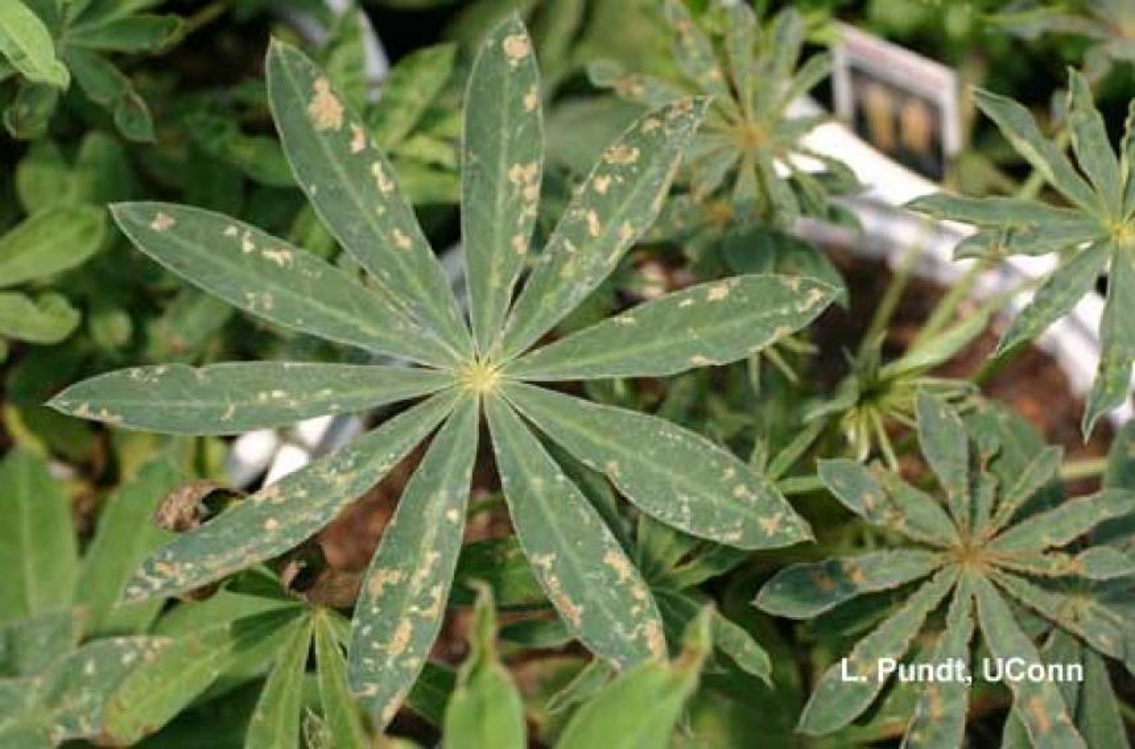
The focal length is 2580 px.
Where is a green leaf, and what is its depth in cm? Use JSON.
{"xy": [239, 393], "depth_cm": 42.8}
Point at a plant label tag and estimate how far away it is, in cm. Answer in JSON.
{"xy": [896, 100], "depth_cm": 59.7}
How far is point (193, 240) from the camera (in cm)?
43.1
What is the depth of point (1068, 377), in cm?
56.7
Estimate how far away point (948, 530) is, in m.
0.45
